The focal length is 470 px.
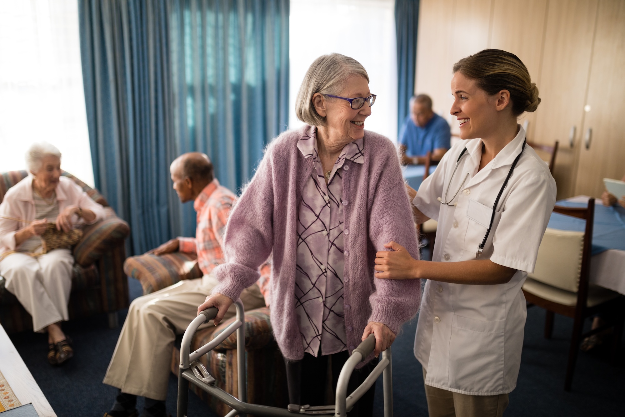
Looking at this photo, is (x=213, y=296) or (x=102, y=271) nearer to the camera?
(x=213, y=296)

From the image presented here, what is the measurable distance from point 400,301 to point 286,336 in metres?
0.36

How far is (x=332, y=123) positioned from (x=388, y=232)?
0.33 m

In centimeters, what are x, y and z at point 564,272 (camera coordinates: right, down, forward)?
(120, 30, 222)

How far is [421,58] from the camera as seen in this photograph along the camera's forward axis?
191 inches

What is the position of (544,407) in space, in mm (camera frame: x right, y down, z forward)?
(1075, 921, 2162)

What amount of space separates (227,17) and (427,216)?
3.23 metres

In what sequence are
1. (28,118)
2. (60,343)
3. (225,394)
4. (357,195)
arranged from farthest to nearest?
(28,118) > (60,343) > (357,195) > (225,394)

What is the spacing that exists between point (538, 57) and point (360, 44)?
1757 mm

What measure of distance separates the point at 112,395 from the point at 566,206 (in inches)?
93.9

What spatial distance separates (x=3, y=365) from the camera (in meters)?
1.52

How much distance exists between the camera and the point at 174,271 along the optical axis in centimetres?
253

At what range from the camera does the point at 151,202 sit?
402cm

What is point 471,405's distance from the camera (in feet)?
4.22

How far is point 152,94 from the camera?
3855 millimetres

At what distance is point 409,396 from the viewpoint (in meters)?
2.24

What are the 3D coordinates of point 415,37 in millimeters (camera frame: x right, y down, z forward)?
(1086, -1801, 4914)

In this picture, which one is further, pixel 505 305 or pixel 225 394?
pixel 505 305

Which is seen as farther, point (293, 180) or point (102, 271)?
point (102, 271)

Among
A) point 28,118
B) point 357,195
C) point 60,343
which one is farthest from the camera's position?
point 28,118

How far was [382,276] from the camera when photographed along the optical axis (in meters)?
1.16

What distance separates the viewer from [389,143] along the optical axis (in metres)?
1.28

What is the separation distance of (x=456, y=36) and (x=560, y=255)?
2.84 m
